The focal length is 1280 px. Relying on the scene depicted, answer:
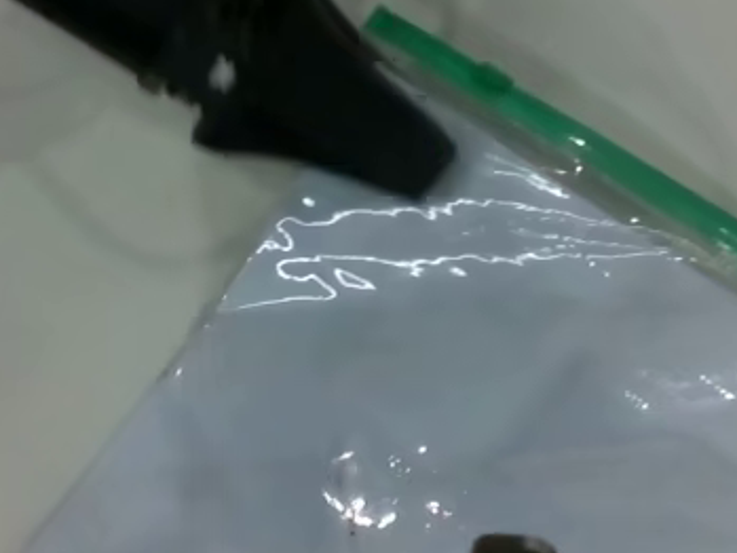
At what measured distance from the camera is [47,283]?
46.0cm

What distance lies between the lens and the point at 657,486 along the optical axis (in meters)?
0.36

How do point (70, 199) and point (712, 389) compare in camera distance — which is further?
point (70, 199)

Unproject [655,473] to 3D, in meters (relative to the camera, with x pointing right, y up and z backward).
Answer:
(0.078, -0.054, -0.359)

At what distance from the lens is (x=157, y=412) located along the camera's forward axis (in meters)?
0.42

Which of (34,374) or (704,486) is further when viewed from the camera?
(34,374)

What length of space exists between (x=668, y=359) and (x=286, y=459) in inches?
4.67

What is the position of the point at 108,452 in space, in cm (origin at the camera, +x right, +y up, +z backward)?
(-8.7, -5.9, -42.7)

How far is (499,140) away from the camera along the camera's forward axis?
1.343ft

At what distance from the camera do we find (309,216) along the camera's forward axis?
42.0cm

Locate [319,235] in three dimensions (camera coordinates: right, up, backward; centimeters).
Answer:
(-1.6, 1.3, -41.6)

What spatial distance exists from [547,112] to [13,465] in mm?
216

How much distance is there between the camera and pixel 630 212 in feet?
1.27

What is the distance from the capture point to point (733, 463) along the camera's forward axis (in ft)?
1.16

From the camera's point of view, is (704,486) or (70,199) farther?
(70,199)

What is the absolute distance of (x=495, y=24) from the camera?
1.423ft

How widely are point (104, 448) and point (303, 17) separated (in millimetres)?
170

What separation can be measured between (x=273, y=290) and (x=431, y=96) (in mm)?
82

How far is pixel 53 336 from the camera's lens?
1.481 ft

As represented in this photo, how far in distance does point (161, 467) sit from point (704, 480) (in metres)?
0.17

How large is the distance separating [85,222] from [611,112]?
0.622 ft
